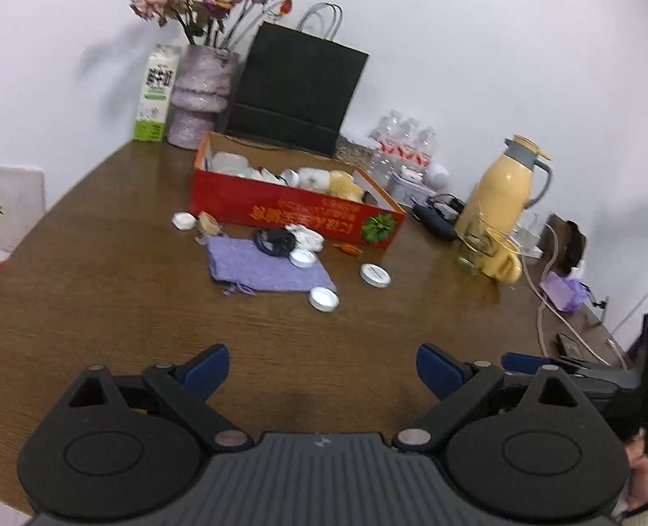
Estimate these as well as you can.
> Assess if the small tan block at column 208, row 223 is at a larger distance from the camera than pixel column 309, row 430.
Yes
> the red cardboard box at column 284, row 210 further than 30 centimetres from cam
Yes
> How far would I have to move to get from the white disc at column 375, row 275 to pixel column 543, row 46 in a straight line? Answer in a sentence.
As the crow flies, the white disc at column 375, row 275 to pixel column 543, row 46 is 104.5 centimetres.
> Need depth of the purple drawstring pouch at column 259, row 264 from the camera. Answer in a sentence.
The purple drawstring pouch at column 259, row 264 is at a depth of 35.5 centimetres.
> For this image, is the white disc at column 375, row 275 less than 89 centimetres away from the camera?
Yes
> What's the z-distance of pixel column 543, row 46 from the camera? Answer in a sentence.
From the viewpoint of this photo, pixel column 543, row 46 is 66.6 centimetres away.
